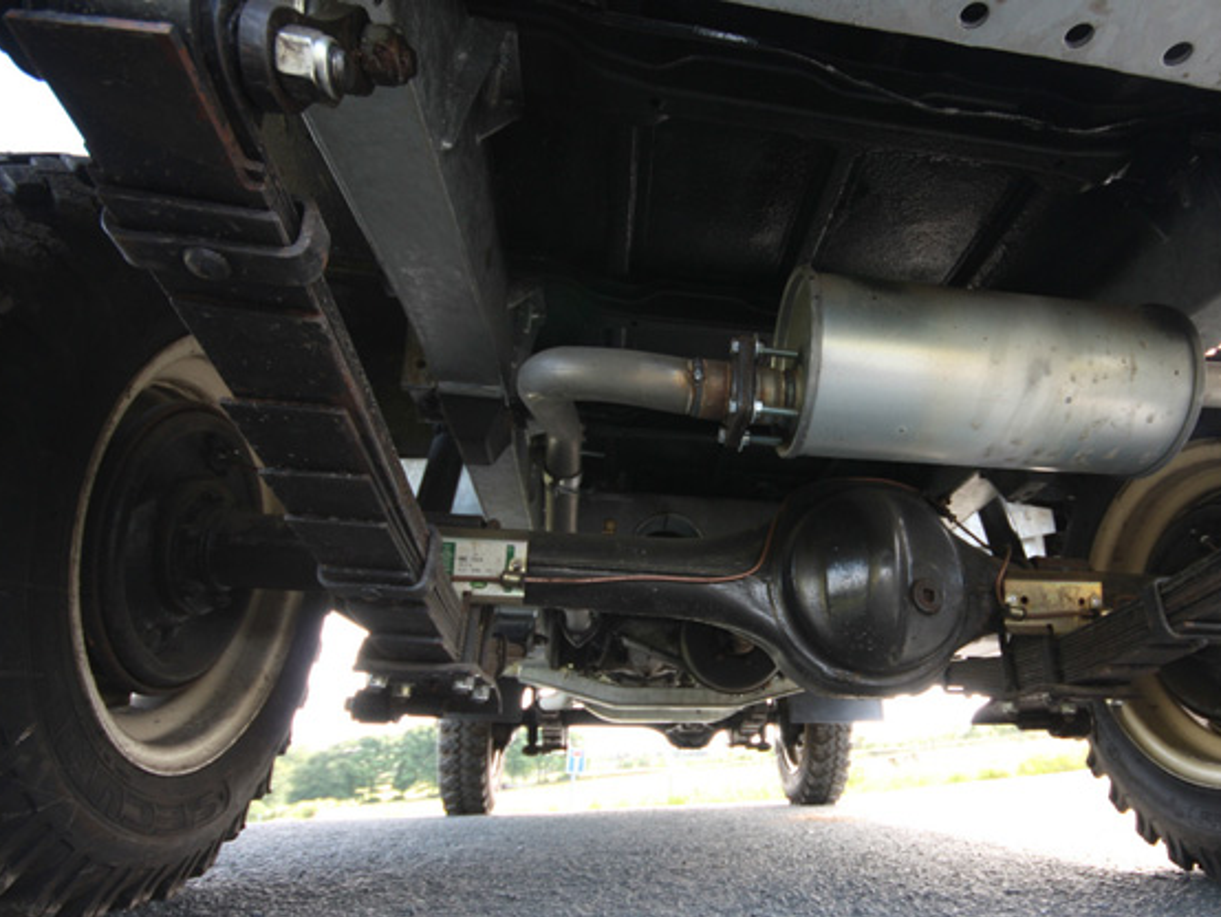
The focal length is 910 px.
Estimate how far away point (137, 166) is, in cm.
50.2
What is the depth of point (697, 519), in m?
1.307
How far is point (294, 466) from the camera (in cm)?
65.3
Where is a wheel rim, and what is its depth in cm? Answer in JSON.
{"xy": [153, 574], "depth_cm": 87.1}
